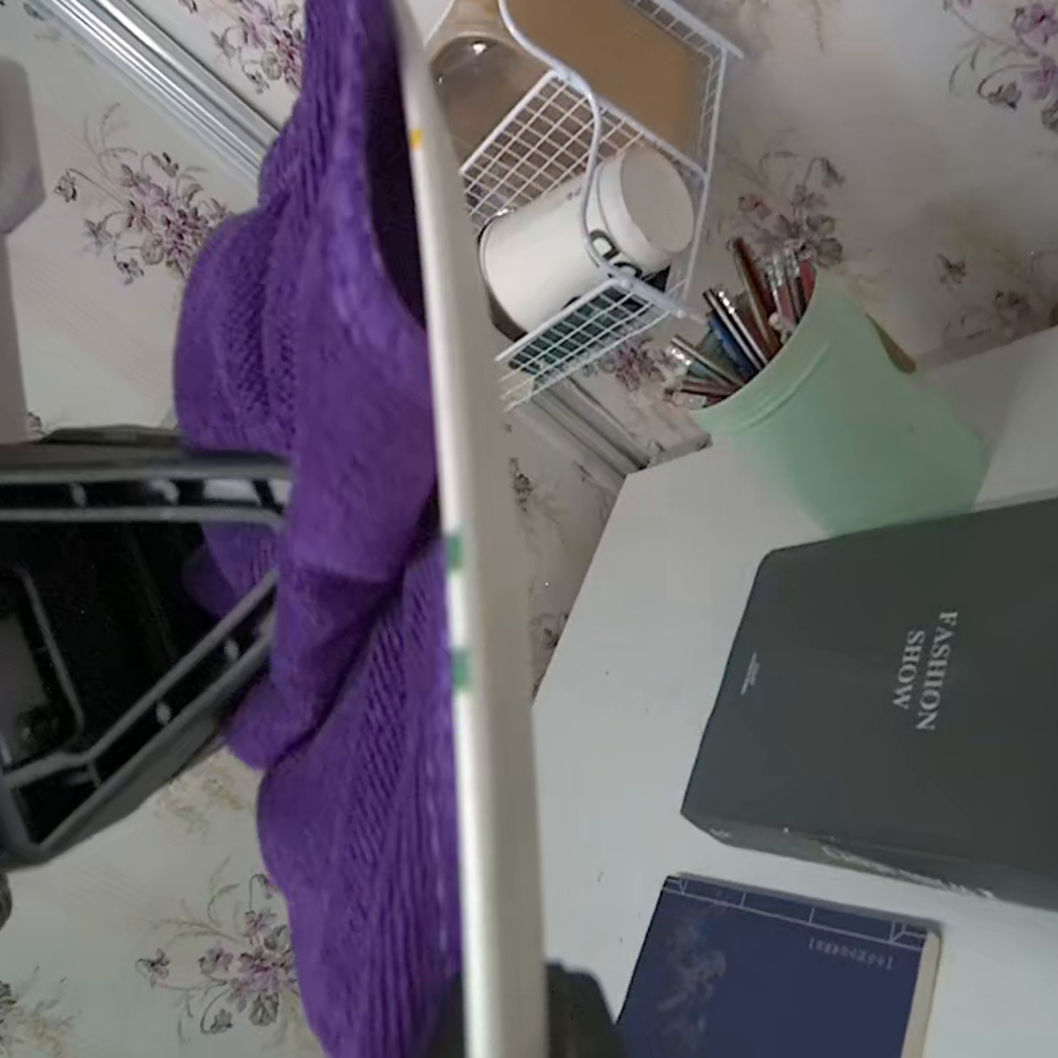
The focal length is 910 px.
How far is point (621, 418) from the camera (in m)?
0.950
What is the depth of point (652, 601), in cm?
77.5
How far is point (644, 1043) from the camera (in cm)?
50.8
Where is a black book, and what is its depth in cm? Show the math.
Location: (985, 689)
Edges: (961, 887), (982, 512)
Apparent size = sqrt((982 - 961)**2 + (887 - 512)**2) = 376 px
Real size ~ 17.8 cm
Depth = focal length * real size / apparent size = 910 * 17.8 / 376 = 43.1 cm
